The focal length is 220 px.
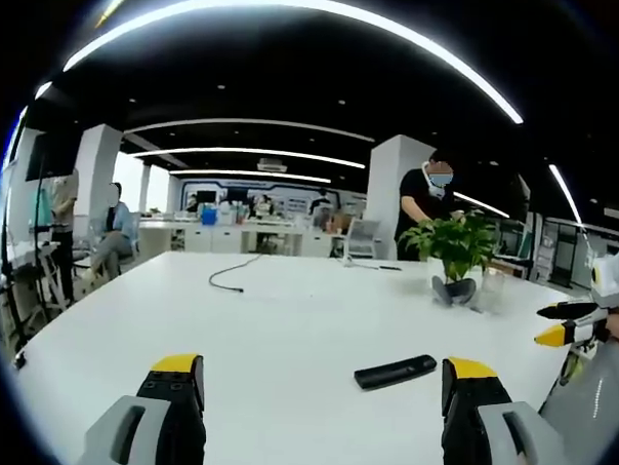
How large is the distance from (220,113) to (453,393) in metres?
3.95

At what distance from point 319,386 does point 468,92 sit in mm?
2878

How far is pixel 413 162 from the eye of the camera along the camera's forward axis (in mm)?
3064

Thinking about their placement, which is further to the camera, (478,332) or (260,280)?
(260,280)

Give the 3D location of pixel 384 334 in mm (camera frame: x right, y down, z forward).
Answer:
(160, 216, 408)

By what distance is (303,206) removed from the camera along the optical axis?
18.137ft

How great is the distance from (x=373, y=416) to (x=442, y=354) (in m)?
0.22

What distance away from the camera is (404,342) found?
0.37 m

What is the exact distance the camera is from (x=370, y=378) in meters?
0.25

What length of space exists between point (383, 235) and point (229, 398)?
3307 mm

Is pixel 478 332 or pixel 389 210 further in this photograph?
pixel 389 210

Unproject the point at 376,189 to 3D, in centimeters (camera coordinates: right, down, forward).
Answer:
(118.2, -78.3, 369.3)

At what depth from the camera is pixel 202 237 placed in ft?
8.35

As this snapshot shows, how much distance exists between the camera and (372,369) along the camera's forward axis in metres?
0.27

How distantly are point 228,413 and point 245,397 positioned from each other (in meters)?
0.04

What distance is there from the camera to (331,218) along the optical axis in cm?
325.9

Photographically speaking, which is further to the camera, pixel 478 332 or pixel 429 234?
pixel 429 234

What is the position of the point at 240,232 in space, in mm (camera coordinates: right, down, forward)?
(-869, -10, 2634)

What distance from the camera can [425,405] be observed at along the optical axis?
192 millimetres

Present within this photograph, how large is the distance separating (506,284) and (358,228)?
2153 mm

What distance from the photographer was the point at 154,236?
2.65 metres

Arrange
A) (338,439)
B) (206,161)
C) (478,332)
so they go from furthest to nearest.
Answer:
(206,161) > (478,332) > (338,439)

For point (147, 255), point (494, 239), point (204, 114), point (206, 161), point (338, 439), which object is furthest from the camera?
point (206, 161)
